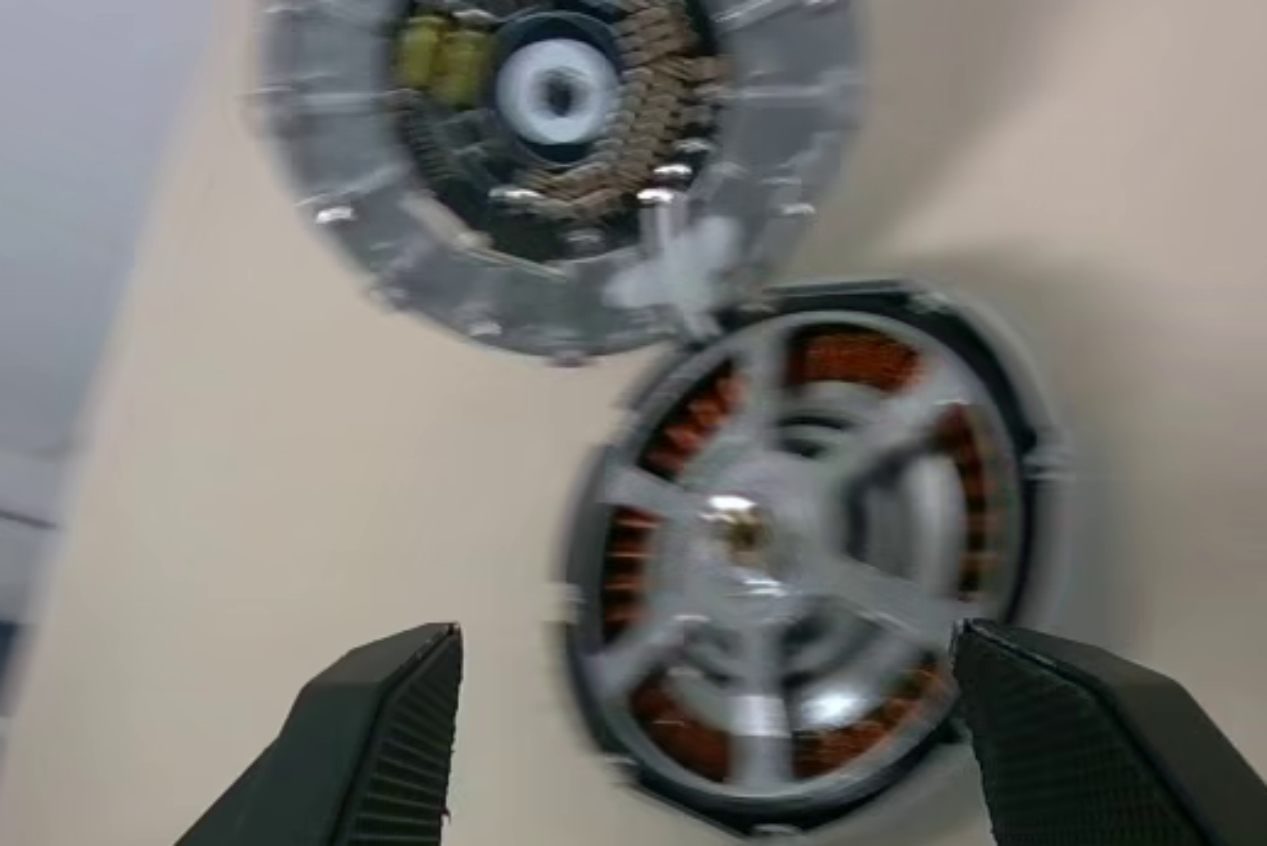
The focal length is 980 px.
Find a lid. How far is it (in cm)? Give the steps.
Location: (564, 155)
Endpoints: (283, 156), (841, 156)
Size in the image = 841 − 283 = 558 px
Real size ≈ 9.2 cm
Distance = focal length × real size ÷ size in the image = 980 × 9.2 ÷ 558 = 16.2 cm
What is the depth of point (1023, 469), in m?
0.13
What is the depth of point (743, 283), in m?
0.17
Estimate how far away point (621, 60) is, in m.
0.15
